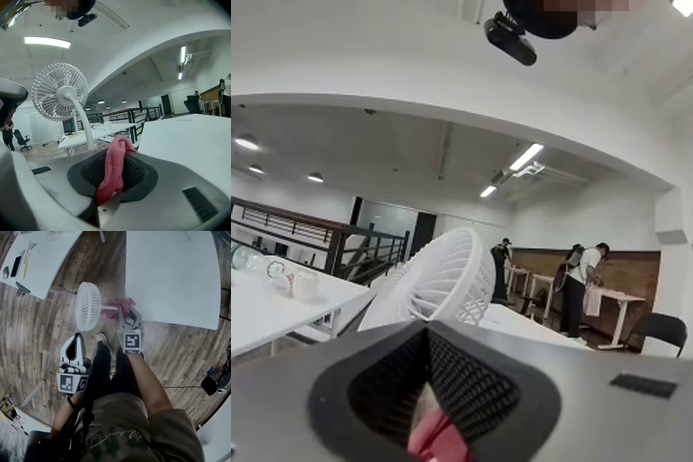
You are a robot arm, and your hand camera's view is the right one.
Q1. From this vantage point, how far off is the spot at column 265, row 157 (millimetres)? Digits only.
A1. 4177

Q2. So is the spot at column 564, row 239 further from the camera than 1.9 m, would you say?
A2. yes

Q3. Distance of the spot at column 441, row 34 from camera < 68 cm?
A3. no

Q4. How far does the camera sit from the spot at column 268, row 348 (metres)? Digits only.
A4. 0.930

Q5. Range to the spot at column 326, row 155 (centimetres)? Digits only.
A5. 462.3

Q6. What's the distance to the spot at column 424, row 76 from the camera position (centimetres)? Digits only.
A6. 157.0

